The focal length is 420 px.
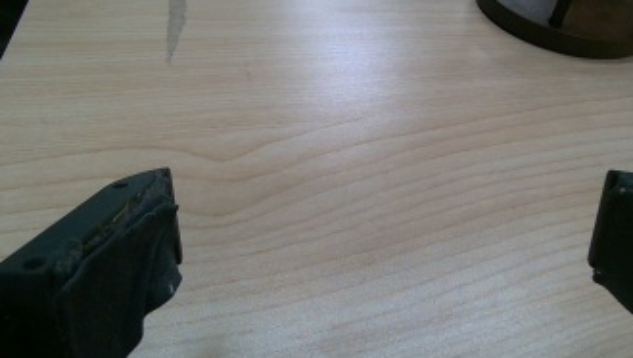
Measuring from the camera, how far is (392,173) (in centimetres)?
15.6

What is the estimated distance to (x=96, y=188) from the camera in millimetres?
147

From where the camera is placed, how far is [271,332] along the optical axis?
0.378ft

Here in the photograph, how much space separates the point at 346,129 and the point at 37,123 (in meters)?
0.12

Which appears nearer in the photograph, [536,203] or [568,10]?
[536,203]

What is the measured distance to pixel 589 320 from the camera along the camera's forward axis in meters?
0.12

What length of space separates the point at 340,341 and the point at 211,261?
46 mm

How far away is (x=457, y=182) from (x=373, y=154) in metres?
0.03

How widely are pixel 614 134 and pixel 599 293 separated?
87mm

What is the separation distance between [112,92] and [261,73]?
6.3cm

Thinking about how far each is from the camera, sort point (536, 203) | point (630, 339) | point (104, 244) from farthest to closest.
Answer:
point (536, 203)
point (630, 339)
point (104, 244)

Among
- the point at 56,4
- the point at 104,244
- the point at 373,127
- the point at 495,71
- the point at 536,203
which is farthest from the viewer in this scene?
the point at 56,4

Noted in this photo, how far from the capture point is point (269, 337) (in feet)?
0.37

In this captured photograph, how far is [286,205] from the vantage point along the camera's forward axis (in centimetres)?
14.4

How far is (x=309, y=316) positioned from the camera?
118 mm

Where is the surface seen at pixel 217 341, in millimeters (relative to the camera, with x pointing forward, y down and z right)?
(113, 44, -26)

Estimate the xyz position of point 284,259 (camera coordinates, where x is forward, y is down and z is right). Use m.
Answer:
(0.130, 0.025, -0.010)

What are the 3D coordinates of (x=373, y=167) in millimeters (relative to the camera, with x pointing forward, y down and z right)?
(157, -4, 22)

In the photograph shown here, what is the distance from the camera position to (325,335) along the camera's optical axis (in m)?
0.12

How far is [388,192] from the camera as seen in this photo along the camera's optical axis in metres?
0.15

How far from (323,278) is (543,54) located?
0.588 feet

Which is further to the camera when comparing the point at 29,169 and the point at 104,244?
the point at 29,169

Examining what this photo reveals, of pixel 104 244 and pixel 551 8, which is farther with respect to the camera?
pixel 551 8
